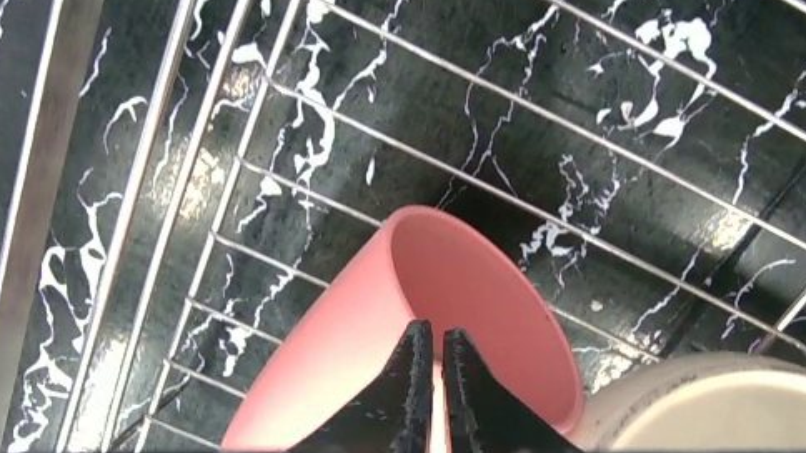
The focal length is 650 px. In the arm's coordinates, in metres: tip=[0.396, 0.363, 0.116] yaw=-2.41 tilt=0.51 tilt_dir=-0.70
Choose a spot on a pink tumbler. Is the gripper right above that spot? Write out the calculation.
Pink tumbler: pixel (352, 318)
Spot straight below the gripper: (457, 233)
Error right in the image: about -0.025 m
Error up in the image: about -0.008 m
Image right, in the arm's axes = (cos(yaw), sin(yaw)) = (cos(-2.41), sin(-2.41)) = (-0.744, -0.668)
Image up, in the arm's axes = (-sin(yaw), cos(yaw)) = (0.668, -0.744)
Move = error right * image right + error up * image up = -0.025 * (-0.744, -0.668) + (-0.008) * (0.668, -0.744) = (0.013, 0.023) m
Target = tip + move = (0.396, 0.363) + (0.013, 0.023) = (0.409, 0.386) m
Distance to move = sqrt(0.013^2 + 0.023^2) = 0.026 m
Lined up (within 0.02 m)? 0.026 >= 0.02, so no
